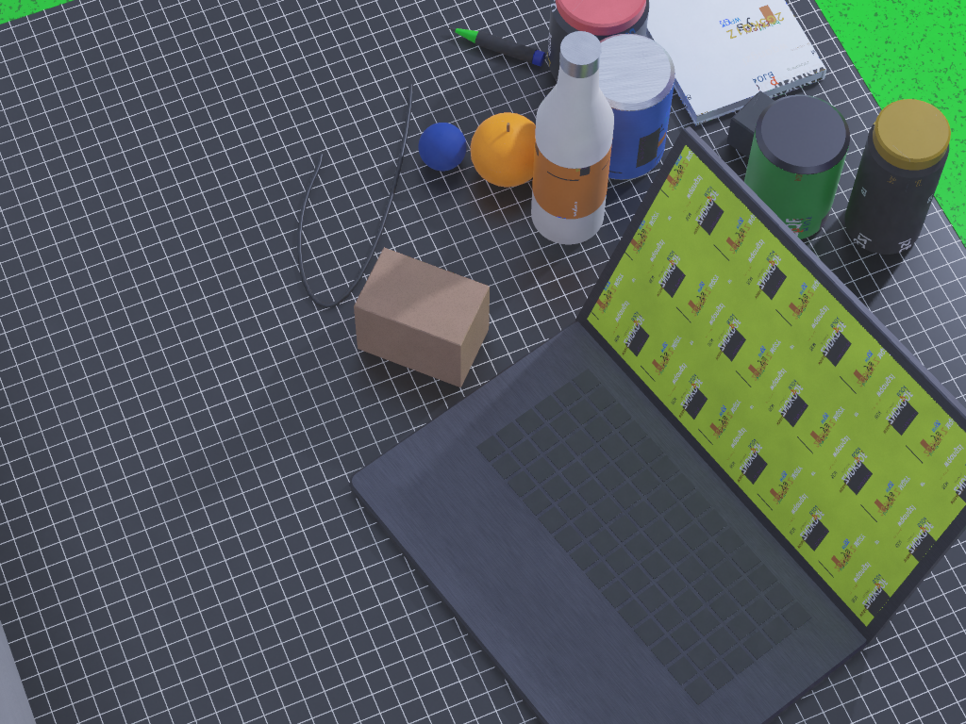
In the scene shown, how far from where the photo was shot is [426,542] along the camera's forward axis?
1.659m

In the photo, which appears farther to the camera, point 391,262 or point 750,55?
point 750,55

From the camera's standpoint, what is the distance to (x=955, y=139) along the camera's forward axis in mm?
2661

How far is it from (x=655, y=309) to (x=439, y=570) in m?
0.259

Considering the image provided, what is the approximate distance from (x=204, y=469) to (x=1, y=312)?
0.720 feet

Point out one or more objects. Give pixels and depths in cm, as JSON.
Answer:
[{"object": "can", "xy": [798, 160], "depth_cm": 170.3}, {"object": "laptop", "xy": [685, 476], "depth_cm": 168.6}]

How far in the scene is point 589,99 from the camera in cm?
163.8

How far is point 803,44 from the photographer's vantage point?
187.0cm

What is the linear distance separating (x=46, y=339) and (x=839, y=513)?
25.09 inches

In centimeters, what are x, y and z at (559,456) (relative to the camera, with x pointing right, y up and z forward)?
(5.9, -7.3, 169.2)

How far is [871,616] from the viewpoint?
1.615m

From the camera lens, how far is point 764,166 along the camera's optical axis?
1.720 metres

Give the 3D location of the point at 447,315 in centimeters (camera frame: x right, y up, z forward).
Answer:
(-2.7, 3.6, 168.2)

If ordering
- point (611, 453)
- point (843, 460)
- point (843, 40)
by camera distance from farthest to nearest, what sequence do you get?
point (843, 40), point (611, 453), point (843, 460)

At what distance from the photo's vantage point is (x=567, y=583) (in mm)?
1645

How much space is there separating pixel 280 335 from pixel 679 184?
351mm

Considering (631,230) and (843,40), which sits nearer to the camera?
(631,230)

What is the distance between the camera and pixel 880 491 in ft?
5.158
